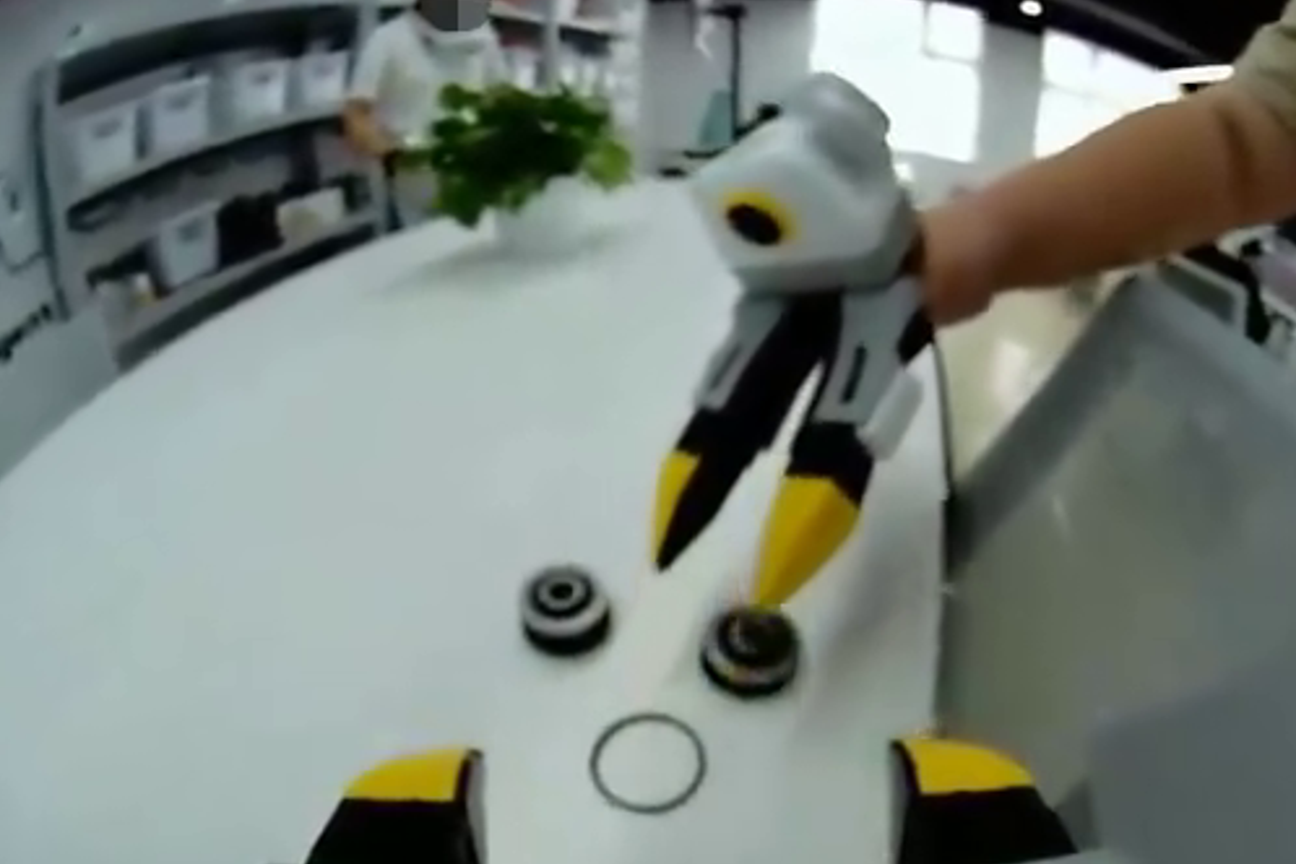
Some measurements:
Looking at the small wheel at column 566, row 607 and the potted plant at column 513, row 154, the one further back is the potted plant.
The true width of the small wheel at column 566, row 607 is 4 centimetres.
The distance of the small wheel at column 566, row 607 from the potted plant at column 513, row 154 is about 70 centimetres.
